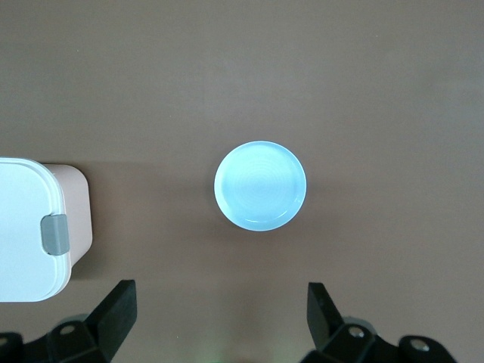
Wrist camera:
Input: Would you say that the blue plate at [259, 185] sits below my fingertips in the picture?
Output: No
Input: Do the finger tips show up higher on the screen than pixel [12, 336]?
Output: Yes
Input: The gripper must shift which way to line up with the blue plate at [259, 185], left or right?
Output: Right
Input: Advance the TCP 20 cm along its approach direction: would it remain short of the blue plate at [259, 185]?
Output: Yes
